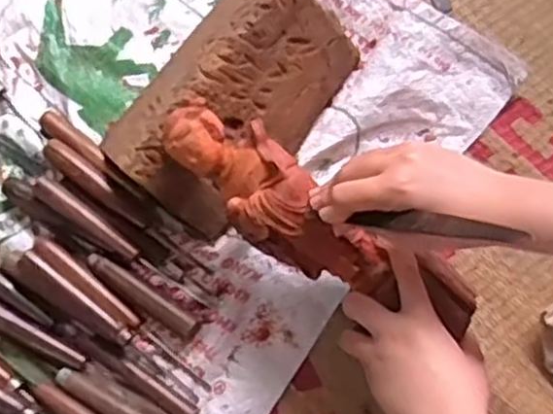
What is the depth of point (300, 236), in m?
0.526
